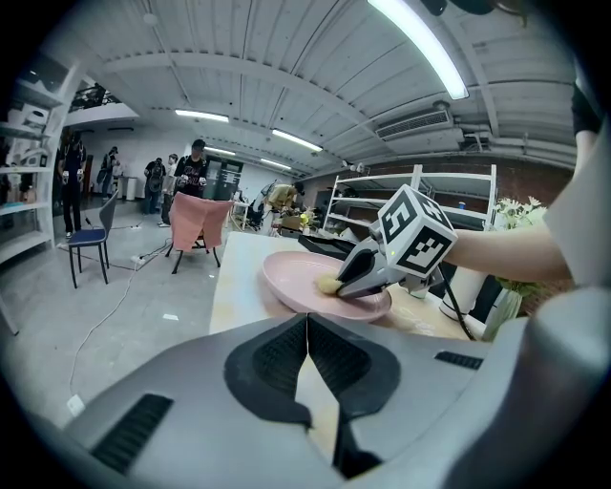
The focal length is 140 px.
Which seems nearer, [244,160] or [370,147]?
[370,147]

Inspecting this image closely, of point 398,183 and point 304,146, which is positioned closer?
point 398,183

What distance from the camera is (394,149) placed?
2194 millimetres

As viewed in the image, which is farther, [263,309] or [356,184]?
[356,184]

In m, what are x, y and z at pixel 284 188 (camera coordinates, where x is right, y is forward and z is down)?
(-0.352, 2.271, -0.895)

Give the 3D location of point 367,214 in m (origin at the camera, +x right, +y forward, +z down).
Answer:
(1.397, 3.084, -0.646)

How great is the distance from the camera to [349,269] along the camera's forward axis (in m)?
0.253

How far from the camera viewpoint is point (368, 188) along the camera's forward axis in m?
2.995

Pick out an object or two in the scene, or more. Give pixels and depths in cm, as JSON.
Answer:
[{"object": "sponge", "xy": [329, 284], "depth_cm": 24.8}]

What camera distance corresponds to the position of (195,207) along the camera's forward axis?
1150 mm

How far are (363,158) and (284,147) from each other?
98.76 inches

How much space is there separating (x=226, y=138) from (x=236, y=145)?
1.700 ft

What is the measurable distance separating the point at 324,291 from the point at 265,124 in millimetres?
4231

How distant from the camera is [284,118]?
2.629 meters

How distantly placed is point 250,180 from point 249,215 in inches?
60.57

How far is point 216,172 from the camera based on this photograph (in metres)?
4.849

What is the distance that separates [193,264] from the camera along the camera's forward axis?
1.555 meters

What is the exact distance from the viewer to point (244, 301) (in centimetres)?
18.8
